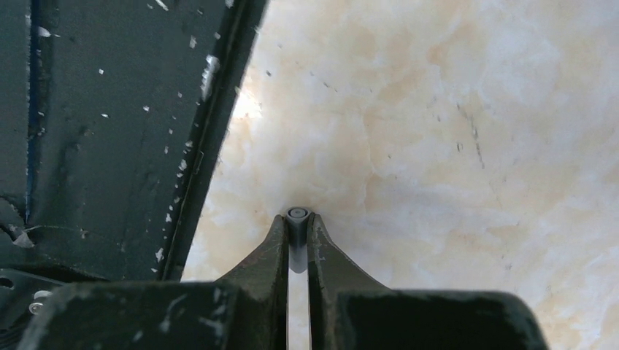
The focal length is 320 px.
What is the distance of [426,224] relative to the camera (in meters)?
0.15

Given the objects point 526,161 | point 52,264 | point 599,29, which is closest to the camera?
point 599,29

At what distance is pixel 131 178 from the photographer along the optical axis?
0.14 meters

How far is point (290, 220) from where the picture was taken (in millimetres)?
133

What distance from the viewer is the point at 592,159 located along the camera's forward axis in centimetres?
13.6

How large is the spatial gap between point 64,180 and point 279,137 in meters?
0.10

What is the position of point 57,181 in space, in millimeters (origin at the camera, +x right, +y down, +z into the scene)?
(-112, 2, 139)

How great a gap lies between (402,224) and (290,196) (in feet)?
0.18

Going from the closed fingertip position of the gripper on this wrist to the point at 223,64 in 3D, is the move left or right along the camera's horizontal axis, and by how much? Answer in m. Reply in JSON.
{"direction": "left", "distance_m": 0.029}

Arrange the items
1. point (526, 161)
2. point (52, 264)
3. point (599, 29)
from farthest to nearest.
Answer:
1. point (52, 264)
2. point (526, 161)
3. point (599, 29)

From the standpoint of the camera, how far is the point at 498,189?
143mm

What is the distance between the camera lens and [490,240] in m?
0.16

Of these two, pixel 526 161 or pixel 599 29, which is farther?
pixel 526 161

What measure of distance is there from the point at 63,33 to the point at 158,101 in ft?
0.12

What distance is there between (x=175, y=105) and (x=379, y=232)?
0.11 metres

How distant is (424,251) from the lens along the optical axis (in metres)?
0.16

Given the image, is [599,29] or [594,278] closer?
[599,29]

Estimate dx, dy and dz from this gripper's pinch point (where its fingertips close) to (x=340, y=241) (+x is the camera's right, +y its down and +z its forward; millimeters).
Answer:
(19, 12, 8)

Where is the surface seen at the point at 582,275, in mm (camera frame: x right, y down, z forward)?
(145, 53, 166)

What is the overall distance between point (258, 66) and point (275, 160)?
0.129 feet

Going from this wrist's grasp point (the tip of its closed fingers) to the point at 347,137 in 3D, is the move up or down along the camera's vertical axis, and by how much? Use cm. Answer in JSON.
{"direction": "up", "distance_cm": 3.7}

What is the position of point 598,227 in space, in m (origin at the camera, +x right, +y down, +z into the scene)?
(0.141, 0.024, 0.152)

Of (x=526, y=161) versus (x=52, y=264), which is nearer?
(x=526, y=161)

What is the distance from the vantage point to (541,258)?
0.16 m

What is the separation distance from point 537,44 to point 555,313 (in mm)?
153

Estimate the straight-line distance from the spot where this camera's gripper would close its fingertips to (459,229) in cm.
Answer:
7.7

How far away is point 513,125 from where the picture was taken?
0.13 m
